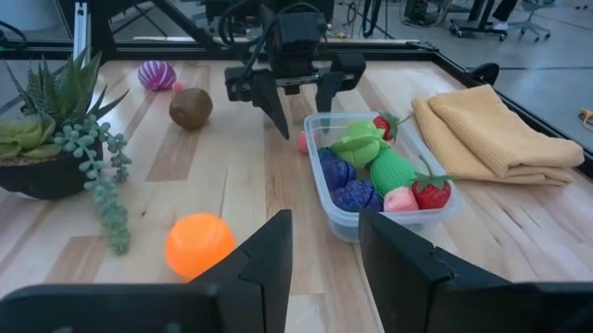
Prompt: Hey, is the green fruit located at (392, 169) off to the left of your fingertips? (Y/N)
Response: N

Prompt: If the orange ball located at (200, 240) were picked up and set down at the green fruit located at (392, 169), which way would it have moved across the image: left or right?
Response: right

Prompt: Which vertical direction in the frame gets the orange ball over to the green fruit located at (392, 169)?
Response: up

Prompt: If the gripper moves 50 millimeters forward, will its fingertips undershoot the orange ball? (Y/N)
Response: Y

